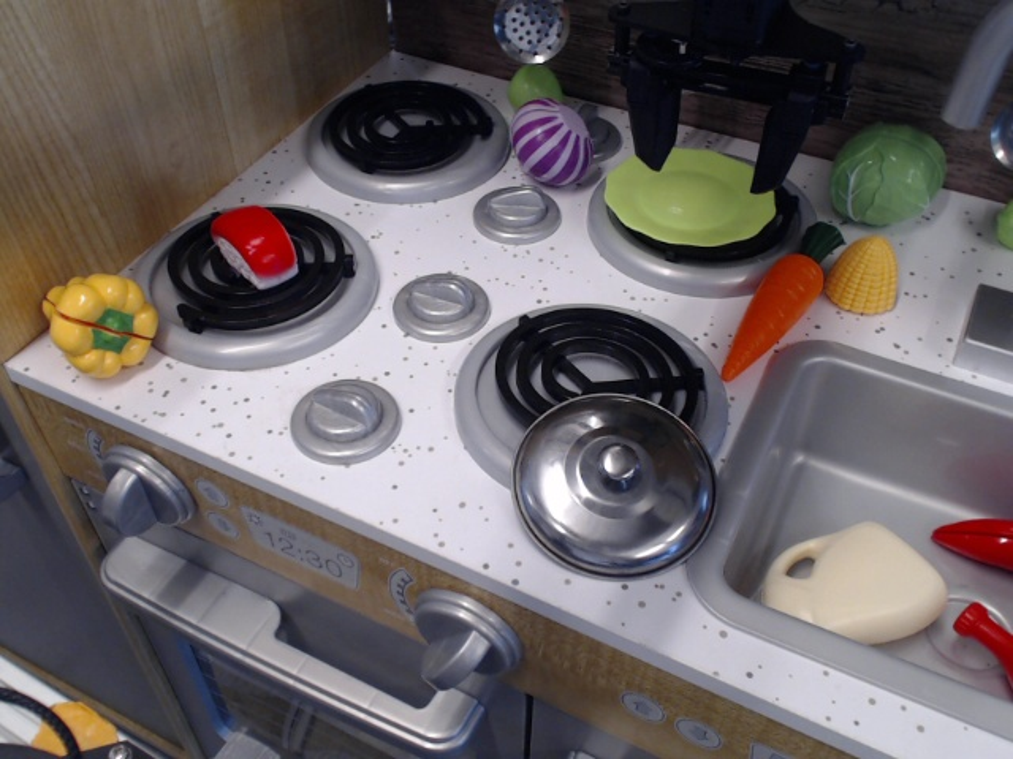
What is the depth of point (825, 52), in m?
0.368
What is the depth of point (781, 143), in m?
0.393
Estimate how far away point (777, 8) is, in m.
0.381
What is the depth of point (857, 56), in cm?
36.5
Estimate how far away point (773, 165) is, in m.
0.403
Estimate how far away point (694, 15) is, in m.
0.374
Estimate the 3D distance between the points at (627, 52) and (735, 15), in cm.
5.5
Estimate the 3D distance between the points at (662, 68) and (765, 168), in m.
0.060
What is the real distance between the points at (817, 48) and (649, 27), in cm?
6.6
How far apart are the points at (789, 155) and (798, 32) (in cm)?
4.8
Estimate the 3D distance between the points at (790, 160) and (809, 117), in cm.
2.1
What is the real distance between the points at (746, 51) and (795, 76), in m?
0.023
